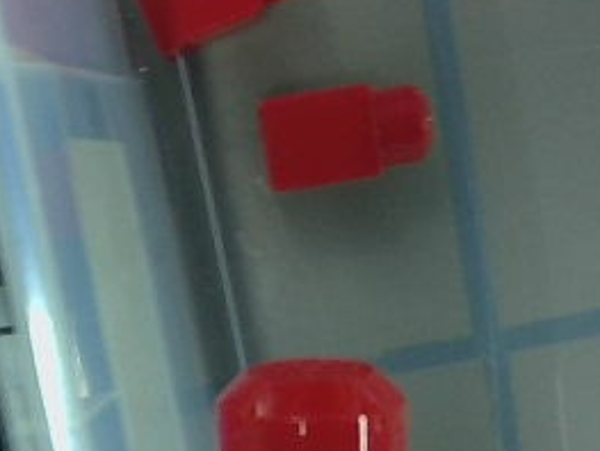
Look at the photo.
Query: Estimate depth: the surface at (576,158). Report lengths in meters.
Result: Roughly 0.401 meters.
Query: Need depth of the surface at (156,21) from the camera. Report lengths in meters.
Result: 0.350 meters.
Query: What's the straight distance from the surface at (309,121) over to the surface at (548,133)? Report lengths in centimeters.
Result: Just about 9.8 centimeters.
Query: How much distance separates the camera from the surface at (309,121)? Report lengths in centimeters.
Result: 35.6 centimeters, roughly.
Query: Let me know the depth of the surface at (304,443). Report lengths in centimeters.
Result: 14.4 centimeters from the camera.
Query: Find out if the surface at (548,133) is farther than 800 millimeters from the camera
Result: no
